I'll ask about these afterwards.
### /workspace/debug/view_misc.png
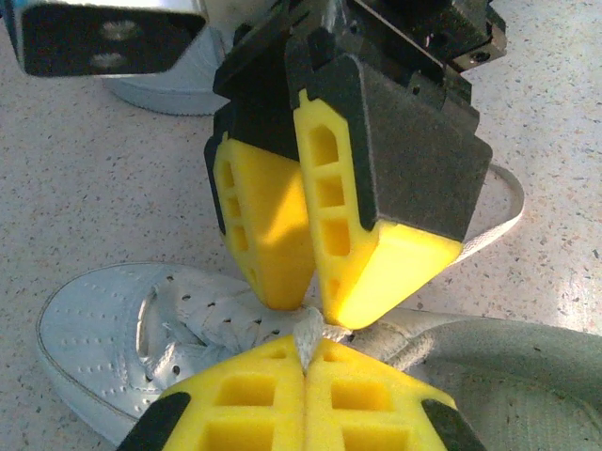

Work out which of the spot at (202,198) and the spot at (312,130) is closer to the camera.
the spot at (312,130)
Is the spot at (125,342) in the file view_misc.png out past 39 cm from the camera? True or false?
false
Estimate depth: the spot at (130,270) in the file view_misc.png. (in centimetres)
approximately 18.5 cm
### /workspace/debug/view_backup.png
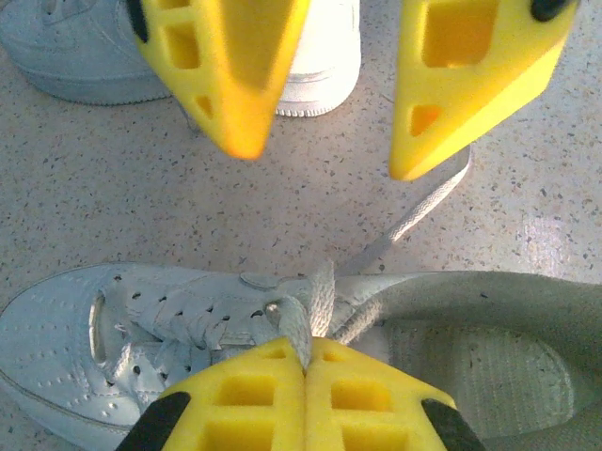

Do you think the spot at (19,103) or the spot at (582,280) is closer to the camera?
the spot at (582,280)
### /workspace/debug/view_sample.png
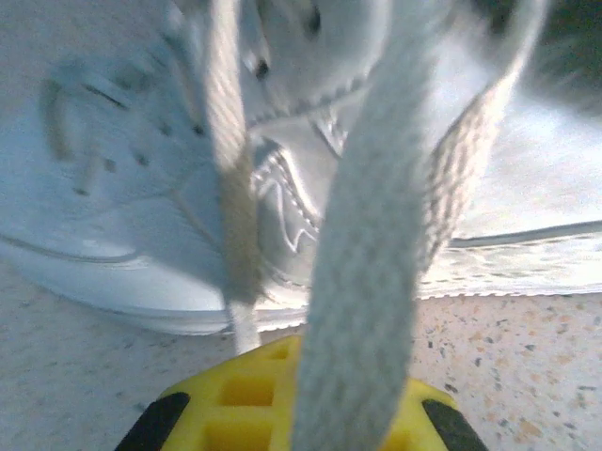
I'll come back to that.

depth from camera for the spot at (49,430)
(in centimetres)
approximately 16.4 cm
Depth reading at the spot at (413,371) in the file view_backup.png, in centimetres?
approximately 17.8 cm
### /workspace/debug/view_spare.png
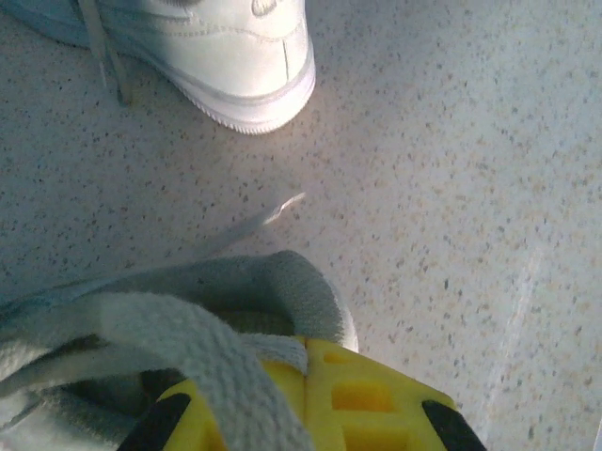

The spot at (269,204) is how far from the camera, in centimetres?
approximately 23.0 cm
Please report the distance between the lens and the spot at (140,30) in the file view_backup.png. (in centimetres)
approximately 9.0 cm
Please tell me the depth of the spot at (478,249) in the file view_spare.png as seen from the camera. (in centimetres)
approximately 21.7 cm
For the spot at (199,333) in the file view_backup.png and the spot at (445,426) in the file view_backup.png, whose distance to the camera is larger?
the spot at (199,333) in the file view_backup.png
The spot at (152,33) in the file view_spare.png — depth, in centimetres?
approximately 18.3 cm
